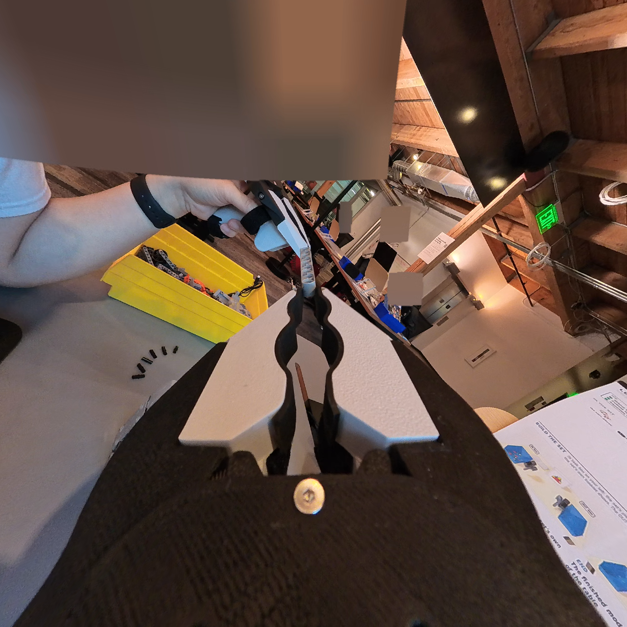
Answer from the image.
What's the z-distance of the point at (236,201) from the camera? 32.2 centimetres
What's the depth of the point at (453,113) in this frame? 249.3 centimetres
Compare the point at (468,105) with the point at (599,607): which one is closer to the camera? the point at (599,607)
